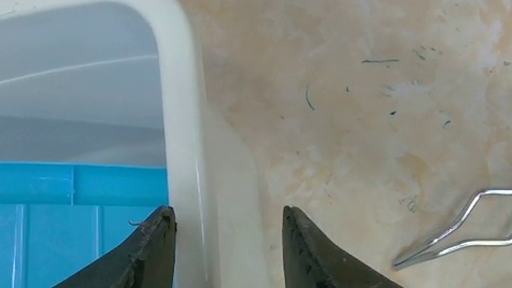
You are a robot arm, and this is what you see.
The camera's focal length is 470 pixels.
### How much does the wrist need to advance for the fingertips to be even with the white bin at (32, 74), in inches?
4 in

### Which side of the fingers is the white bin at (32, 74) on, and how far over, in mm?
left 104 mm

